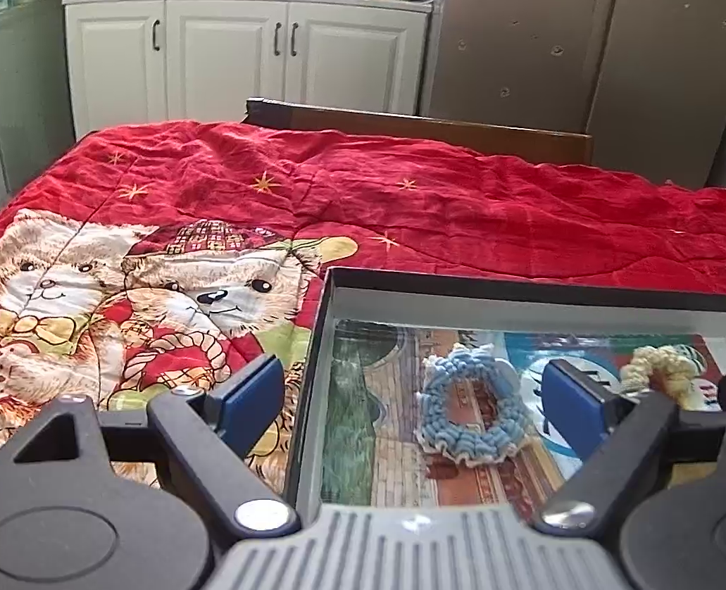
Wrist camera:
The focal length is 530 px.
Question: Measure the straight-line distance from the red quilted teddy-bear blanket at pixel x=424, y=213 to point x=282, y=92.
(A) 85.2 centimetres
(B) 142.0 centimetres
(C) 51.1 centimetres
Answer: B

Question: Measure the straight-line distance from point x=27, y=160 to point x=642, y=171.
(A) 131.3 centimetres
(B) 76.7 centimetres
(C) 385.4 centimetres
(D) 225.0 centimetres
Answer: D

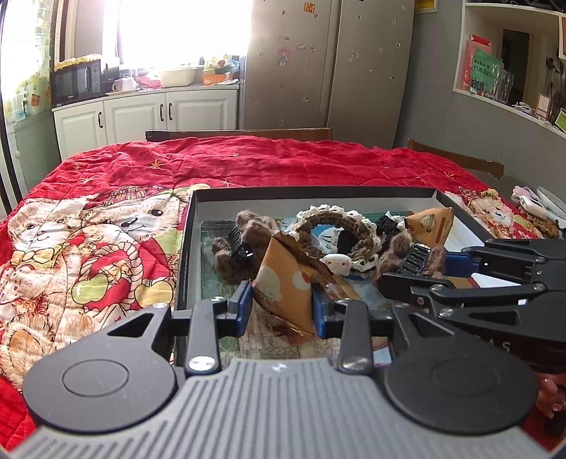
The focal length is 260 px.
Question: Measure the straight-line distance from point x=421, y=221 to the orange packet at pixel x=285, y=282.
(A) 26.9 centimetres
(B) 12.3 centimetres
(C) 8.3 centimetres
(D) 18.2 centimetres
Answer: D

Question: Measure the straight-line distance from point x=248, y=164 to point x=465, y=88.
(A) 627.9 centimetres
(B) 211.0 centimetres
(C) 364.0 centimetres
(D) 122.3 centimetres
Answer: D

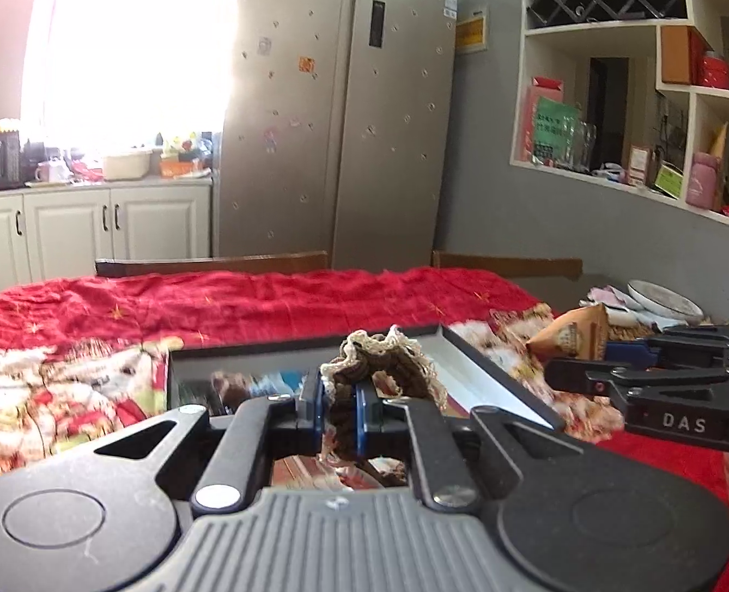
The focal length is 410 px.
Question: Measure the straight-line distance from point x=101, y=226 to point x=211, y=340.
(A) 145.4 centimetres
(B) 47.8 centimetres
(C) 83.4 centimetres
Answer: A

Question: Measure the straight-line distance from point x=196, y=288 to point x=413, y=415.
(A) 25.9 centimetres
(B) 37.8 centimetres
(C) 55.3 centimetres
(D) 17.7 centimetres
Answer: C

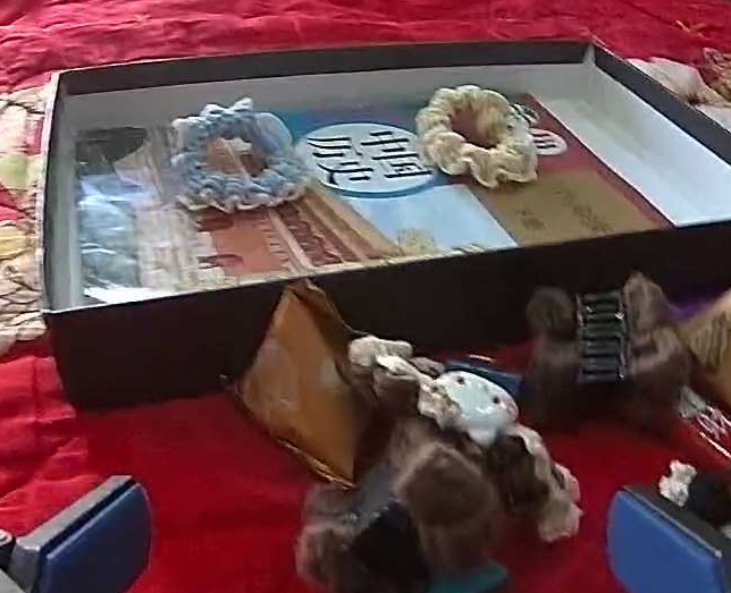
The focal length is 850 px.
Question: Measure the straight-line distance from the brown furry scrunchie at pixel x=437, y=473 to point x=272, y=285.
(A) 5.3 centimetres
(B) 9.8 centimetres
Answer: B

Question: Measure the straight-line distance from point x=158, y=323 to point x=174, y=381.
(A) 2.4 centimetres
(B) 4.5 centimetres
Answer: A

